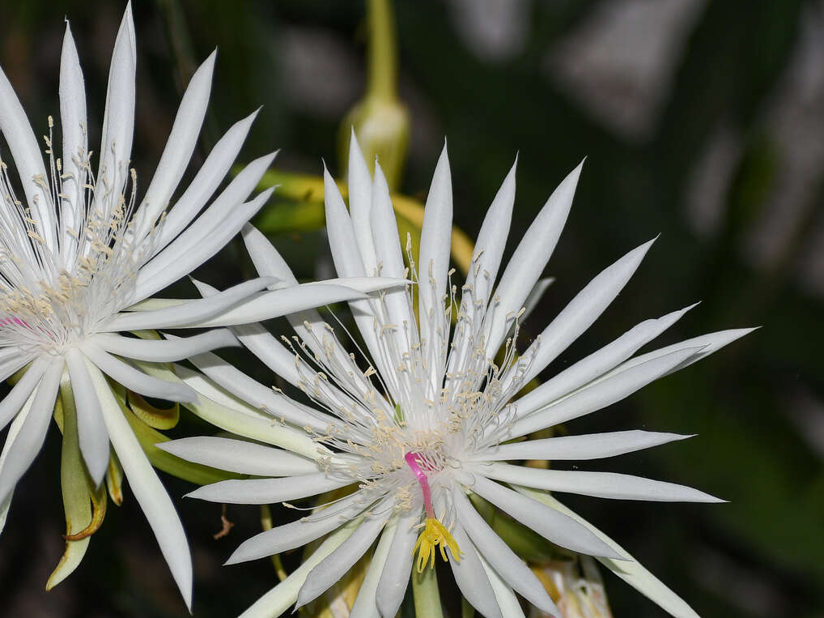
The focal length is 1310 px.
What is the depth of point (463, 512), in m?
0.264
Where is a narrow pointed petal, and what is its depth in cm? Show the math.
Location: (598, 484)
Endpoints: (478, 467), (722, 500)
Size in pixels = sqrt((722 - 478)^2 + (500 - 467)^2) = 246 px
True size: about 4.9 cm
Distance from the camera = focal length * true size / size in pixels = 1310 * 4.9 / 246 = 26.1 cm
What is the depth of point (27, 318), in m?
0.277
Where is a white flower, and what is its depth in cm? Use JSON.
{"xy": [31, 288], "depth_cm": 28.3}
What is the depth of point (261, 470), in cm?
26.7
